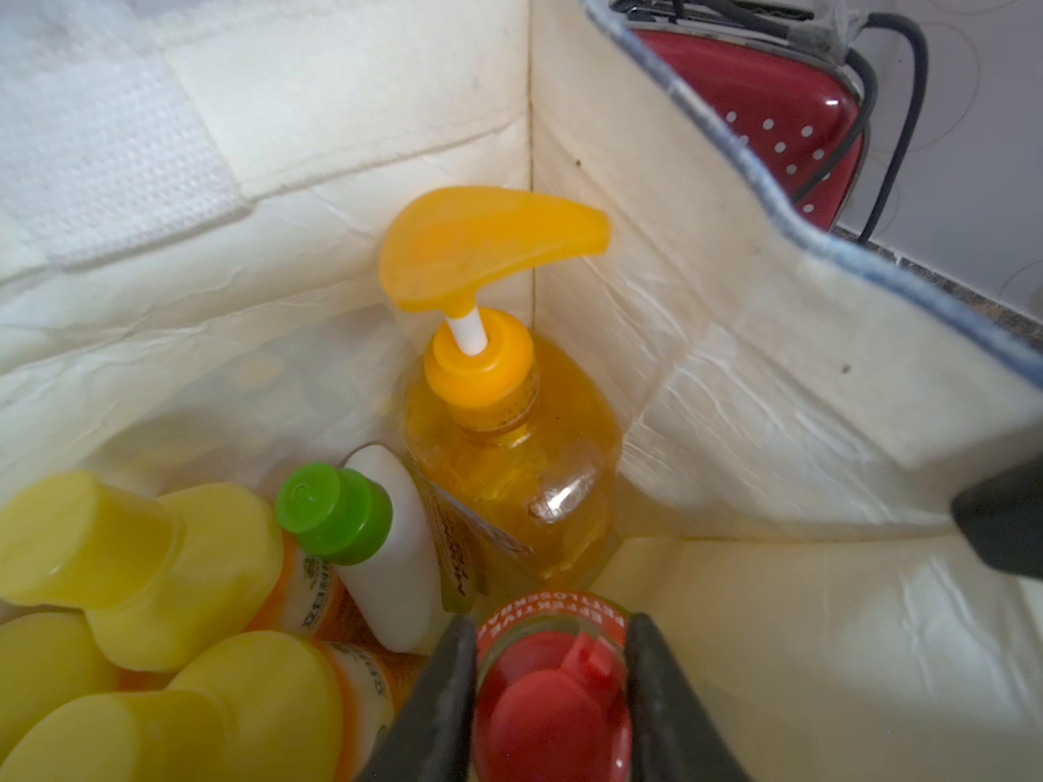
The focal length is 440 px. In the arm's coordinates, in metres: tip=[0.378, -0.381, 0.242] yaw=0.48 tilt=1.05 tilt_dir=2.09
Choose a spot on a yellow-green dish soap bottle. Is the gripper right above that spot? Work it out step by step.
Yellow-green dish soap bottle: pixel (549, 711)
Going straight down, the gripper lands at: (550, 637)
Gap right in the image ≈ 0.001 m
Gap up in the image ≈ -0.012 m
Image right, in the arm's axes = (cos(yaw), sin(yaw)) = (cos(0.48), sin(0.48)) = (0.887, 0.462)
Image up, in the arm's axes = (-sin(yaw), cos(yaw)) = (-0.462, 0.887)
Move = gap right × image right + gap up × image up = 0.001 × (0.887, 0.462) + (-0.012) × (-0.462, 0.887) = (0.006, -0.010) m
Target = tip + move = (0.378, -0.381) + (0.006, -0.010) = (0.384, -0.391) m
Distance to move = √(0.006² + (-0.010)²) = 0.012 m
Lined up (within 0.02 m)? 0.012 < 0.02, so yes
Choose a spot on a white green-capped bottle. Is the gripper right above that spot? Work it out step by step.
White green-capped bottle: pixel (391, 541)
Going straight down, the gripper lands at: (550, 637)
Gap right in the image ≈ -0.064 m
Gap up in the image ≈ 0.037 m
Image right, in the arm's axes = (cos(yaw), sin(yaw)) = (cos(0.48), sin(0.48)) = (0.887, 0.462)
Image up, in the arm's axes = (-sin(yaw), cos(yaw)) = (-0.462, 0.887)
Move = gap right × image right + gap up × image up = -0.064 × (0.887, 0.462) + 0.037 × (-0.462, 0.887) = (-0.074, 0.003) m
Target = tip + move = (0.378, -0.381) + (-0.074, 0.003) = (0.304, -0.378) m
Distance to move = √((-0.074)² + 0.003²) = 0.074 m
Lined up (within 0.02 m)? 0.074 ≥ 0.02, so no
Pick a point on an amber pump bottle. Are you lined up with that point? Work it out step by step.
Amber pump bottle: pixel (512, 447)
Going straight down, the gripper lands at: (550, 637)
Gap right in the image ≈ -0.016 m
Gap up in the image ≈ 0.060 m
Image right, in the arm's axes = (cos(yaw), sin(yaw)) = (cos(0.48), sin(0.48)) = (0.887, 0.462)
Image up, in the arm's axes = (-sin(yaw), cos(yaw)) = (-0.462, 0.887)
Move = gap right × image right + gap up × image up = -0.016 × (0.887, 0.462) + 0.060 × (-0.462, 0.887) = (-0.042, 0.046) m
Target = tip + move = (0.378, -0.381) + (-0.042, 0.046) = (0.336, -0.335) m
Distance to move = √((-0.042)² + 0.046²) = 0.062 m
Lined up (within 0.02 m)? 0.062 ≥ 0.02, so no
